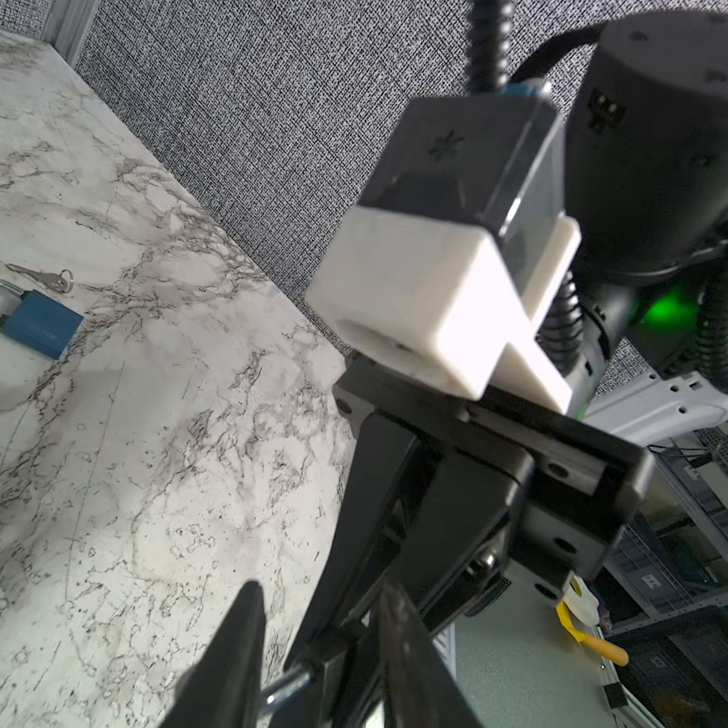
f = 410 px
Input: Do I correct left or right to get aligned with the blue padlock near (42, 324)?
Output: Left.
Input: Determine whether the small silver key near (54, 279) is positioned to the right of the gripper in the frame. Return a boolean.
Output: False
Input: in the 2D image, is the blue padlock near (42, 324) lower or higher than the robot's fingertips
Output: Higher.
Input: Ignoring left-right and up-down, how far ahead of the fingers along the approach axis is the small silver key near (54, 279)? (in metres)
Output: Around 0.287m.
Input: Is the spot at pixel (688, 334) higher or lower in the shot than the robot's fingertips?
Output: Higher.
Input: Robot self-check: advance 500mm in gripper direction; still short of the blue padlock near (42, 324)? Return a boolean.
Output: False
